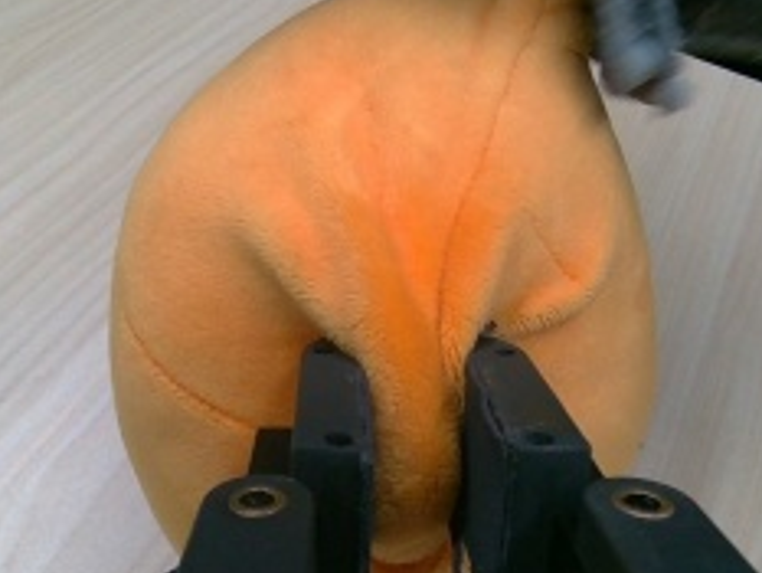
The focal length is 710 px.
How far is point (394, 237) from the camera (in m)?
0.094
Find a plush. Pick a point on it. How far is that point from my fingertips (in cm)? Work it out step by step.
Where the fingertips would meet: at (407, 404), depth ≈ 11.4 cm
Plush: at (384, 204), depth ≈ 9.4 cm
Ahead = object depth − fingertip depth = 9.4 − 11.4 = -2.0 cm
Right of the fingertips ≈ -0.5 cm
Down from the fingertips ≈ -2.8 cm
Distance = √(ahead² + right² + down²) = √((-2.0)² + (-0.5)² + (-2.8)²) = 3.5 cm
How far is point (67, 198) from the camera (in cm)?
27.3
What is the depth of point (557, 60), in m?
0.105
